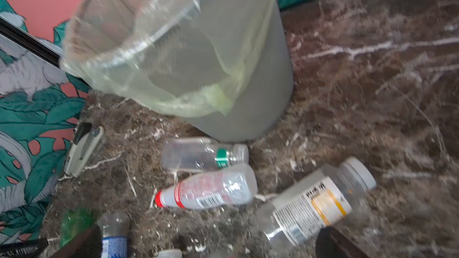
> Relative to the TCP, is the white-capped bottle at 315,202 off to the right? Return a boolean.
true
> Does the TCP fall short of the white-capped bottle at 315,202 after 30 centimeters along its heading? Return a boolean.
false
